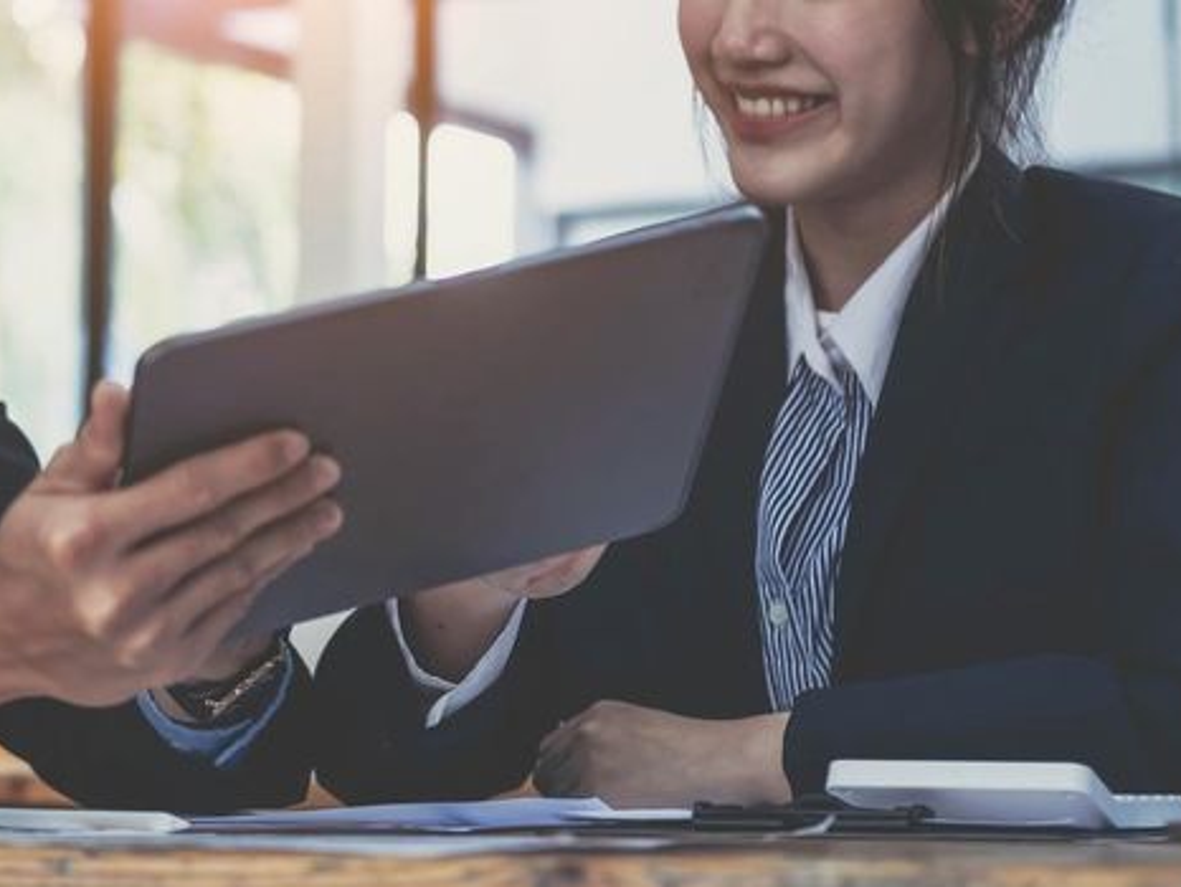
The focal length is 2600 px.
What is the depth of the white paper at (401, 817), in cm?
123.5
